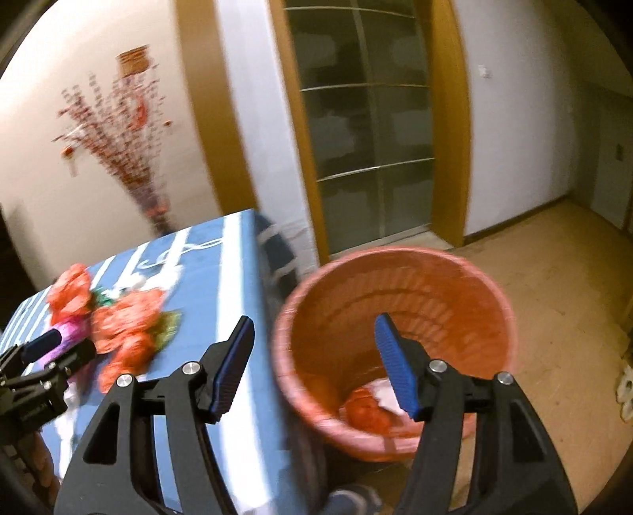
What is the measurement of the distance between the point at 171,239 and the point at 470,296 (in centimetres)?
60.5

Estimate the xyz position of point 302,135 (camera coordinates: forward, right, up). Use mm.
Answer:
(879, -55, 480)

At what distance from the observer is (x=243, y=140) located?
0.84 metres

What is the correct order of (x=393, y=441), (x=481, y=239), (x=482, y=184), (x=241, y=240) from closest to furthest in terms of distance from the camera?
(x=393, y=441), (x=241, y=240), (x=482, y=184), (x=481, y=239)

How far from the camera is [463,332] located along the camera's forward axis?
30.7cm

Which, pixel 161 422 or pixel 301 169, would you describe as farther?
pixel 301 169

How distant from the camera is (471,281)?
279mm

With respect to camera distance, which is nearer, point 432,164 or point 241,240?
point 241,240

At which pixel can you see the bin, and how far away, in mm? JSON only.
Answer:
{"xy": [395, 277], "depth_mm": 365}

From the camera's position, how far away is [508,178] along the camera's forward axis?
1350 millimetres

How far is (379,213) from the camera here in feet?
5.04

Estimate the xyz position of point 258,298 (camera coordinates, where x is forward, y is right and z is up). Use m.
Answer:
(0.302, -0.074, -0.051)

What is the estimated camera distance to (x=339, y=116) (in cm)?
114.6

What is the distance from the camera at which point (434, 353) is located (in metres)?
0.38

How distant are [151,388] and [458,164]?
1.57 meters

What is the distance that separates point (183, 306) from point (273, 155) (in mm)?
762

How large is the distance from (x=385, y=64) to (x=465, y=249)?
1.30m

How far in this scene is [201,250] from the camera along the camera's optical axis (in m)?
0.43
